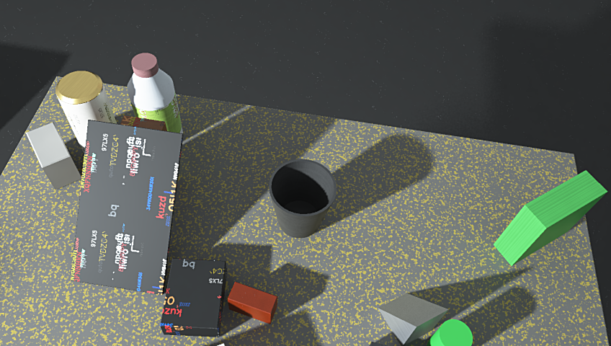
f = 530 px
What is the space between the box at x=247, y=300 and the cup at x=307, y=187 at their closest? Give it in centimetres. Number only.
9
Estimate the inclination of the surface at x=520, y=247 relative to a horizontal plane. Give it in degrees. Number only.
90
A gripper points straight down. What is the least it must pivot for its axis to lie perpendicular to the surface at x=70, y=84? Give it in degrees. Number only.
0
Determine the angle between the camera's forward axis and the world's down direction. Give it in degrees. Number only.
34
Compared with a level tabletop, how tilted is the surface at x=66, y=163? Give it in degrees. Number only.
90
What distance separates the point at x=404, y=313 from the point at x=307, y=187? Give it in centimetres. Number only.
20
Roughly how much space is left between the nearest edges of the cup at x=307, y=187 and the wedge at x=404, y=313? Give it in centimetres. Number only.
12
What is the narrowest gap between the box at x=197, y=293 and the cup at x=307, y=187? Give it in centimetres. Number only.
8
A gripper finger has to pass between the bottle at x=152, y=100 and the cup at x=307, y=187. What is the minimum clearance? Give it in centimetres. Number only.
17
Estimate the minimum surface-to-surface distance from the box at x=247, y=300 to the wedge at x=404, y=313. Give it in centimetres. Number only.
12
